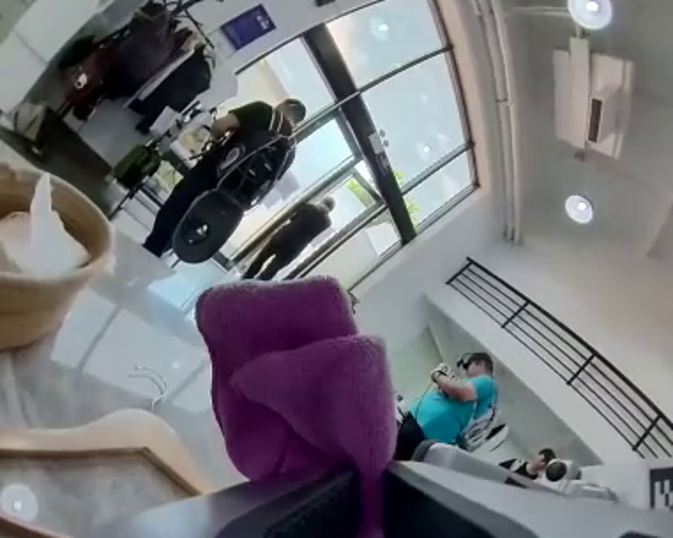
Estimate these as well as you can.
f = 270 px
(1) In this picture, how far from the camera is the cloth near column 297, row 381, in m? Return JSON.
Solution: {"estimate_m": 0.09}
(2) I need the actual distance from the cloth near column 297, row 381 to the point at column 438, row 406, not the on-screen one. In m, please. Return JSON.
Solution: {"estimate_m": 1.92}
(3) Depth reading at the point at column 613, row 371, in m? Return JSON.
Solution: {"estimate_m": 2.84}
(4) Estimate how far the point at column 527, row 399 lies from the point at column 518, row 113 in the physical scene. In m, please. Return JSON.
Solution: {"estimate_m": 4.84}
